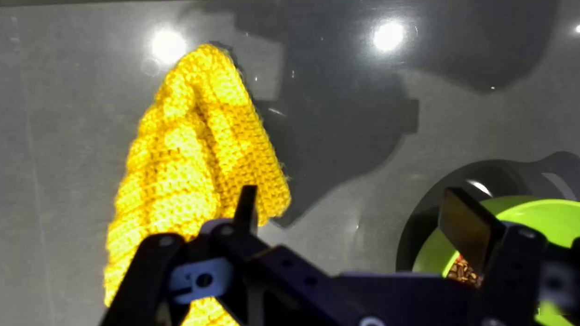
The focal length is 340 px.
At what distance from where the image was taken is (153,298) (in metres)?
0.083

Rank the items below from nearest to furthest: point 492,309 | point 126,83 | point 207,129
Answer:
point 492,309, point 207,129, point 126,83

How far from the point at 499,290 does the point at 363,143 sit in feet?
0.840

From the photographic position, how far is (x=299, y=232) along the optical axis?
330 mm

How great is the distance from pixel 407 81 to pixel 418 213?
131mm

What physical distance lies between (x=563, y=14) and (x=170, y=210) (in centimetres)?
41.6

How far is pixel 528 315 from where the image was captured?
7.2 cm

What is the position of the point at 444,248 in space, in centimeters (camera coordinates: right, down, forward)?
(12.2, 6.8, 27.0)

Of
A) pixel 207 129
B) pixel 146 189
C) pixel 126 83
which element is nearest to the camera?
pixel 146 189

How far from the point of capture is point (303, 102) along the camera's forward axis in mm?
323

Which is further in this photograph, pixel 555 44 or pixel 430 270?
pixel 555 44

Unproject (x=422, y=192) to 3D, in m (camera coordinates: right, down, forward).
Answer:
(0.132, 0.029, 0.341)

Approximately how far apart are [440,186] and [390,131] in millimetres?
77

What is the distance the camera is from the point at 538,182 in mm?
354

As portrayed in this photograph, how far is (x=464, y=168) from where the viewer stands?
1.130 feet

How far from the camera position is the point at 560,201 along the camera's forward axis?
10.11 inches

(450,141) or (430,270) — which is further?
(450,141)

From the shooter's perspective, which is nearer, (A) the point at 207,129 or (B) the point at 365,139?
(A) the point at 207,129

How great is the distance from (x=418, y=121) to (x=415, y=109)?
0.012m

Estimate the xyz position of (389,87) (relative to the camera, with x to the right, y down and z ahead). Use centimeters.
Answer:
(9.6, -7.3, 33.1)

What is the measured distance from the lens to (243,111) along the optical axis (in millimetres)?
277

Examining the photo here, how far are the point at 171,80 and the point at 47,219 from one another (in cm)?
17.2

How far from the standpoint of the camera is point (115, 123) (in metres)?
0.305
